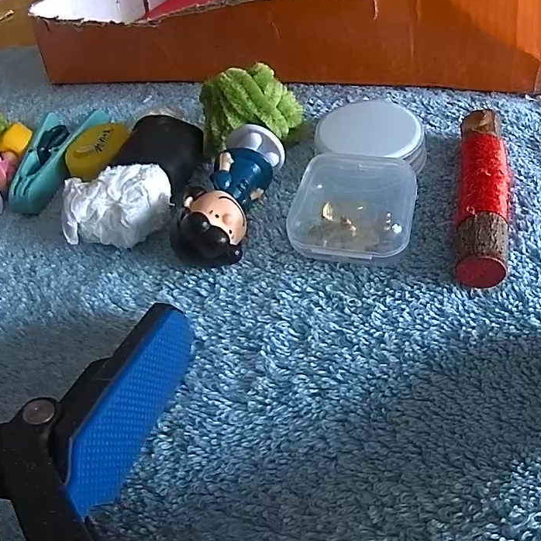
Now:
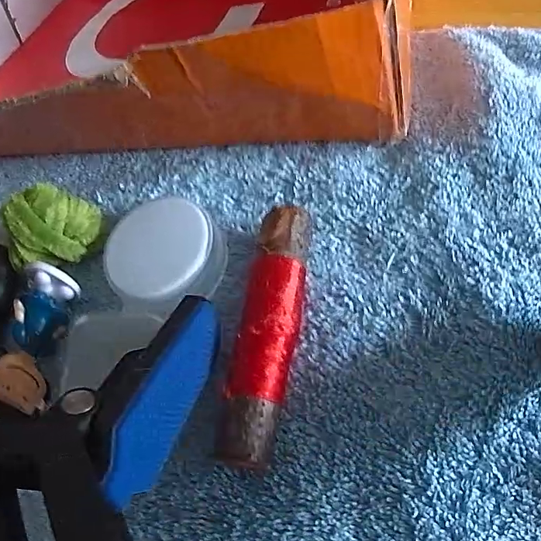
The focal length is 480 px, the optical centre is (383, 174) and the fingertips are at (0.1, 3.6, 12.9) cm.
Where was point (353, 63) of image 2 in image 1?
[533, 23]
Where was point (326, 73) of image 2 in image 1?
[515, 26]
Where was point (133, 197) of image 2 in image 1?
[324, 108]
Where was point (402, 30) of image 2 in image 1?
out of view
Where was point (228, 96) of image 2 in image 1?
[436, 32]
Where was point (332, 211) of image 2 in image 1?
[507, 129]
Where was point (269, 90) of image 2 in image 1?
[466, 34]
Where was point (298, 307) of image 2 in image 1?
[508, 169]
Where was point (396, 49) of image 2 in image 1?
out of view
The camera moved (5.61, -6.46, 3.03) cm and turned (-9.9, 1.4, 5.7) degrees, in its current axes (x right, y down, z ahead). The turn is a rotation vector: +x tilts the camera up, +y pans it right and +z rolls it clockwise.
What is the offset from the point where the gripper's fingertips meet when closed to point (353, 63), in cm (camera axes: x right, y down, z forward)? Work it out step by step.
In image 1: (533, 23)
Lens distortion: too large to triangulate
Depth by eye ≈ 13.5 cm
Right of the camera = (x - centre x) × depth / focal length = (353 - 383) × 13.5 / 480 = -0.8 cm
Down from the camera = (y - centre y) × depth / focal length = (63 - 174) × 13.5 / 480 = -3.1 cm
Offset = (right, down, depth) - fingertips = (-0.8, -3.1, 13.5) - (0.1, 3.6, 12.9) = (-0.9, -6.7, 0.6) cm
Between the fingers? no
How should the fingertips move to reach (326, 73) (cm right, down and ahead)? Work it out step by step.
In image 1: (515, 26)
Lens distortion: noticeable, but triangulation still works here
Corrected for the turn = (515, 26) rotated by (9.9, -1.4, -5.7) degrees = (491, -83)
Disparity in x = 491 - 326 = 165 px
Pixels from centre = 491 - 383 = 108 px
Depth = (focal length × move right - pixels from centre × move ahead) / disparity = (480 × 5.61 - 108 × 3.03) / 165 = (2692.8 - 327.24) / 165 = 2365.56 / 165 = 14.3 cm
Right of the camera = (x - centre x) × depth / focal length = (326 - 383) × 14.3 / 480 = -1.7 cm
Down from the camera = (y - centre y) × depth / focal length = (73 - 174) × 14.3 / 480 = -3.0 cm
Offset = (right, down, depth) - fingertips = (-1.7, -3.0, 14.3) - (0.1, 3.6, 12.9) = (-1.8, -6.6, 1.4) cm
Between the fingers? no
